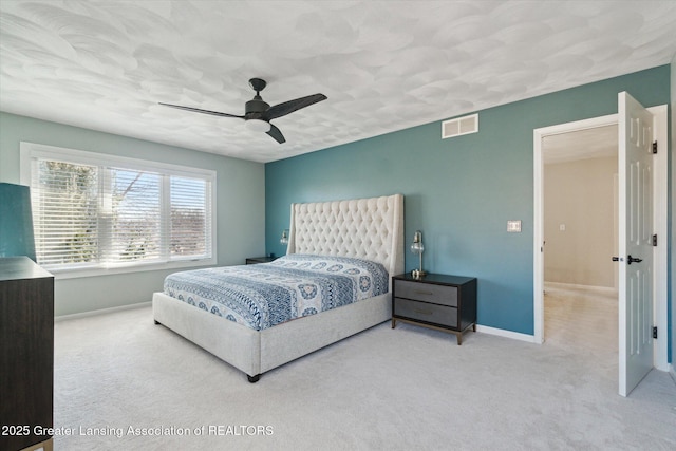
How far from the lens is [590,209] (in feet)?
19.5

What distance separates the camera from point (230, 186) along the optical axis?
5805 millimetres

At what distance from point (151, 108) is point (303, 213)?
8.82 ft

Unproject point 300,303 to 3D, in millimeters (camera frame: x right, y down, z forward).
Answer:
(-359, 748, 2883)

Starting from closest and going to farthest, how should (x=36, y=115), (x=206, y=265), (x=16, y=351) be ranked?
(x=16, y=351) < (x=36, y=115) < (x=206, y=265)

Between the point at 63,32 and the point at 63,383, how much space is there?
8.77ft

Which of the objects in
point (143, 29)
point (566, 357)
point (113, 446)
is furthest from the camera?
point (566, 357)

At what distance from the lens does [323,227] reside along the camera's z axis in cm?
500

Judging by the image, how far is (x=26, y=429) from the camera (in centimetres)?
148

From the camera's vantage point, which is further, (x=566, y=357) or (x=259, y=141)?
(x=259, y=141)

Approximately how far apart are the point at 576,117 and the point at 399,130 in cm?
200

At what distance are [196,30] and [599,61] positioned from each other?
127 inches

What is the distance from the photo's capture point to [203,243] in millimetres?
5453

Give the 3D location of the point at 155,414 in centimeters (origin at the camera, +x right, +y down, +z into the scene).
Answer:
(-123, 127, 203)

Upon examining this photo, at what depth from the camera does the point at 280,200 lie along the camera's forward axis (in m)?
6.06

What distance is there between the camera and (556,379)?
2459 mm

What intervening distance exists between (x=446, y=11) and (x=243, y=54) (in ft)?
4.96

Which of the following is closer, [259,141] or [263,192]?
[259,141]

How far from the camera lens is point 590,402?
2127 millimetres

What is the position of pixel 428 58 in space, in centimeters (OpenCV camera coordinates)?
(74, -138, 248)

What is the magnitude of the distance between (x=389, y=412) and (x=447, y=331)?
1.49 metres

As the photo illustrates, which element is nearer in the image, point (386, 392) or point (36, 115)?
point (386, 392)

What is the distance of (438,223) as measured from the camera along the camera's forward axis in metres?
3.95
